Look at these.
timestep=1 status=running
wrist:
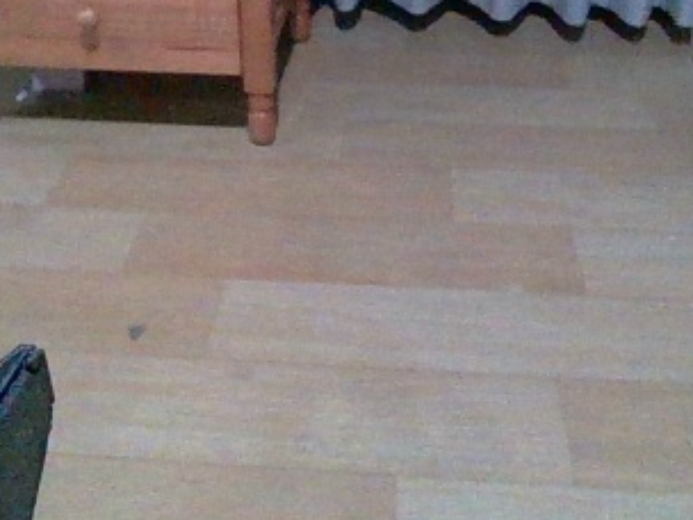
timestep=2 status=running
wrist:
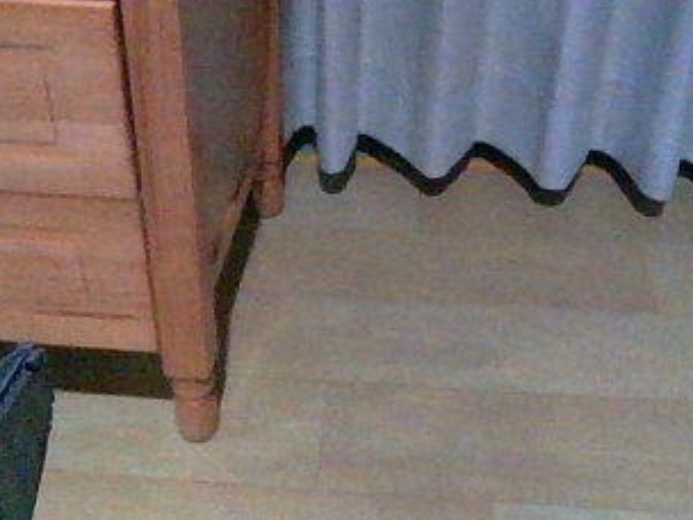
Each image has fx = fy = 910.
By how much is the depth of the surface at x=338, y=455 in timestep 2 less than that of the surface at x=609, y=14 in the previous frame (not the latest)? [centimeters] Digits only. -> 77.5
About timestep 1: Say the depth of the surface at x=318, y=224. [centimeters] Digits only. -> 108.1
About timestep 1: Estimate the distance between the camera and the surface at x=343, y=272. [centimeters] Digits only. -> 100.7
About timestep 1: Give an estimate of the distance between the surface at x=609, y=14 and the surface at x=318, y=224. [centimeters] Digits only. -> 80.1
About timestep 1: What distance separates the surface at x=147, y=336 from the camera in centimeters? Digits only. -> 92.3
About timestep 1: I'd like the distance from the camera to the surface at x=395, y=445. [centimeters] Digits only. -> 81.0
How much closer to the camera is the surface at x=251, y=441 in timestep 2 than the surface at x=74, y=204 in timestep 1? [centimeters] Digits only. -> 30.1
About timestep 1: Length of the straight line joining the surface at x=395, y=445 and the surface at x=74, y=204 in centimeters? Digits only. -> 53.2
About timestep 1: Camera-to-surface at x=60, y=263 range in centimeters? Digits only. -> 101.7
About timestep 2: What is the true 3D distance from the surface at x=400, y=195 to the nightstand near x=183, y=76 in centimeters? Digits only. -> 57.2
